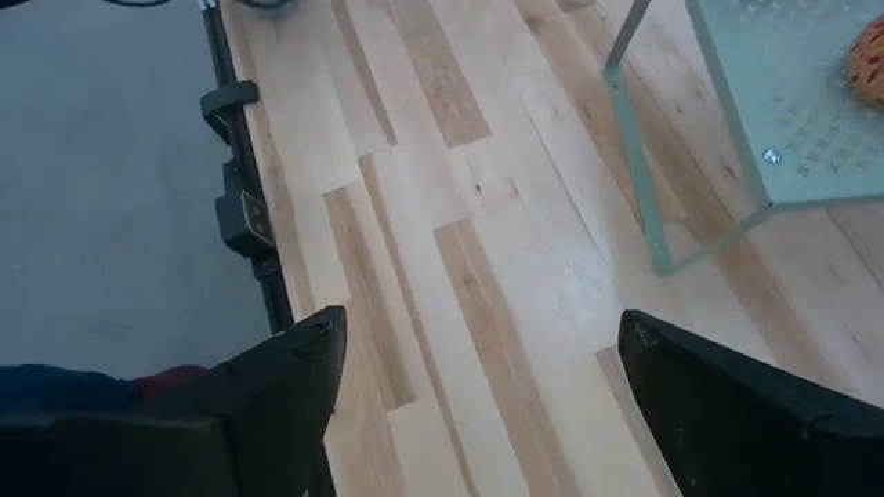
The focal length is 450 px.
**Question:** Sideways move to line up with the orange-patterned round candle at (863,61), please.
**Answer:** 8.7 in right

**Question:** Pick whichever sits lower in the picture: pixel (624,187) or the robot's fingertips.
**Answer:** the robot's fingertips

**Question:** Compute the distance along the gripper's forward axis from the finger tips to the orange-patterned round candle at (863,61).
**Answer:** 6.8 in

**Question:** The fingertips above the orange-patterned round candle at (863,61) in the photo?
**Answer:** no

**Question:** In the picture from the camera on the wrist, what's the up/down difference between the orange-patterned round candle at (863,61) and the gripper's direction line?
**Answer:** 2.7 in up

